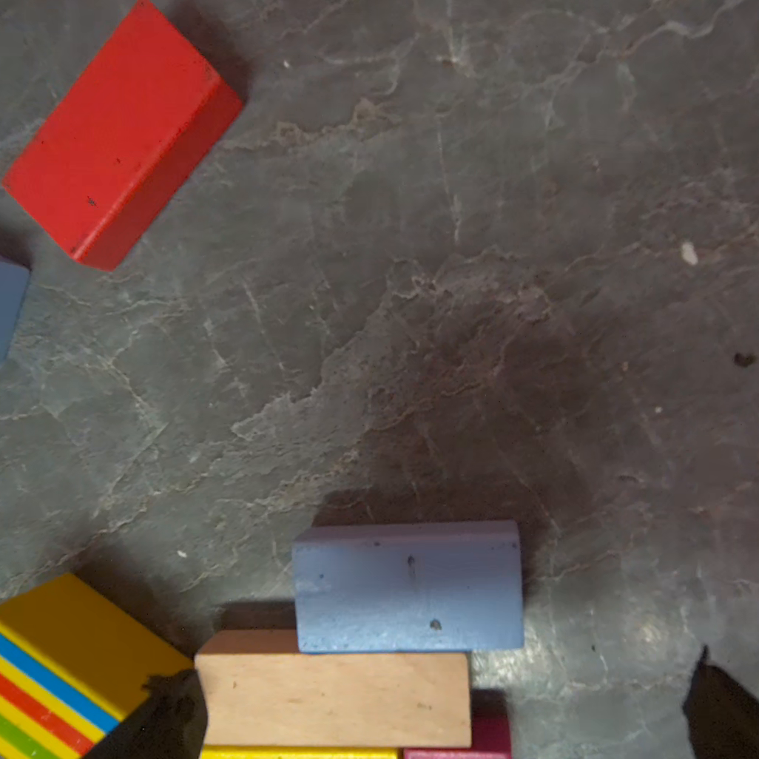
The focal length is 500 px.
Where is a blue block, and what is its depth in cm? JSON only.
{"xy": [397, 587], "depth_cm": 12.9}
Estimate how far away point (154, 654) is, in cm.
14.3
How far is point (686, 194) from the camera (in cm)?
13.3
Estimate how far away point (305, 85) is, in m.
0.140
